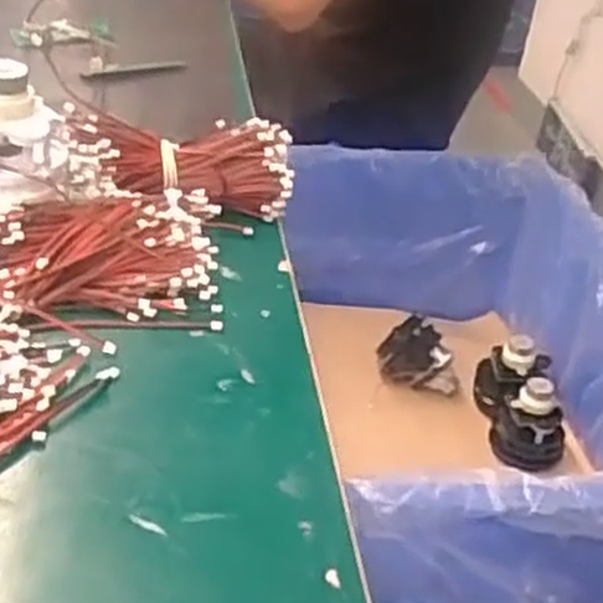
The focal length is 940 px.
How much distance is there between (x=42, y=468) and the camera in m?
0.35

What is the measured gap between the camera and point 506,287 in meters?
1.18

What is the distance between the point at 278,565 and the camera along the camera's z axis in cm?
33.3

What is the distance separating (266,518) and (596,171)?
234.5 cm

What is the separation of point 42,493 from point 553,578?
1.338 ft

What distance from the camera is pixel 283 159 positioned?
53.9cm

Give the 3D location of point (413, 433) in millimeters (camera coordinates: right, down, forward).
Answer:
(117, 140, 1019)

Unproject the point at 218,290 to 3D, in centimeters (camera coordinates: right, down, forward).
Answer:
(-4.2, -0.5, 47.4)

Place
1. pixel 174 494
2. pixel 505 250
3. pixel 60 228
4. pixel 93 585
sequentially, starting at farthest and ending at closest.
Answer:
pixel 505 250, pixel 60 228, pixel 174 494, pixel 93 585

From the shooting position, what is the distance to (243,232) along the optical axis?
0.53 m

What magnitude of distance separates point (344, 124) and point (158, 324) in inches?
33.74

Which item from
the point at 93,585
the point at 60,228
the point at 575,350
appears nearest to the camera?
the point at 93,585

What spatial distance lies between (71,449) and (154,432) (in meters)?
0.04

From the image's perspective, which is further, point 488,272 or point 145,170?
point 488,272

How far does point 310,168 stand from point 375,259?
147 mm

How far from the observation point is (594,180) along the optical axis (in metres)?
2.54

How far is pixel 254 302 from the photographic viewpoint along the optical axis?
475mm

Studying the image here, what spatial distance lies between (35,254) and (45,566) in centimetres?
18.0

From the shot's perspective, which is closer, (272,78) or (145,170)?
(145,170)

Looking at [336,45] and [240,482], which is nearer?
[240,482]

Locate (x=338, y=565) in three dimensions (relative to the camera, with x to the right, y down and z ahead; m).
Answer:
(0.012, 0.093, 0.337)

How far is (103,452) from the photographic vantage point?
1.208 feet

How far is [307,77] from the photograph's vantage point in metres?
1.21
